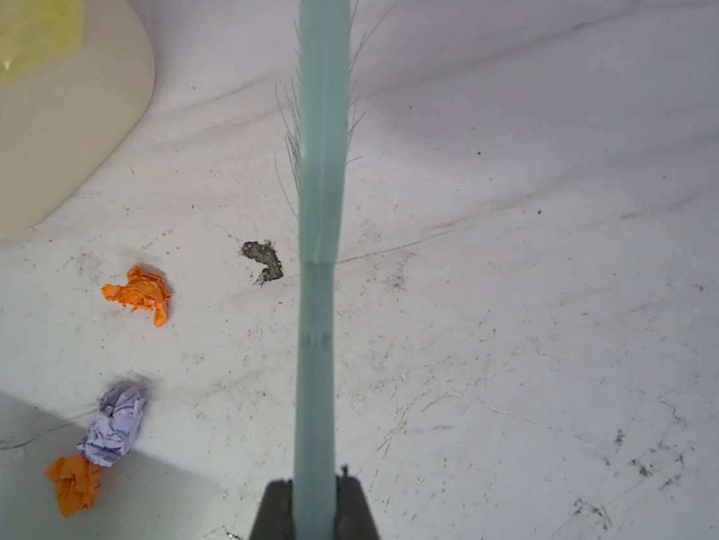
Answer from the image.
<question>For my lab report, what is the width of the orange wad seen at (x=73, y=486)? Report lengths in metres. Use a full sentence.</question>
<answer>From the image, the width of the orange wad seen at (x=73, y=486) is estimated at 0.031 metres.</answer>
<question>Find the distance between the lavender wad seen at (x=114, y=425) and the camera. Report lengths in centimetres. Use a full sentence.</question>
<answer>The lavender wad seen at (x=114, y=425) lies at roughly 28.2 centimetres from the camera.</answer>
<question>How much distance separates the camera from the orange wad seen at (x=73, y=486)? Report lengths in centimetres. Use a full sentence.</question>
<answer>From the viewpoint of this photo, the orange wad seen at (x=73, y=486) is 27.6 centimetres away.</answer>
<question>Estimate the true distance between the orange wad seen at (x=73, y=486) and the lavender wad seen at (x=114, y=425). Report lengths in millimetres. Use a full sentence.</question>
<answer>The straight-line distance between the orange wad seen at (x=73, y=486) and the lavender wad seen at (x=114, y=425) is 43 millimetres.</answer>
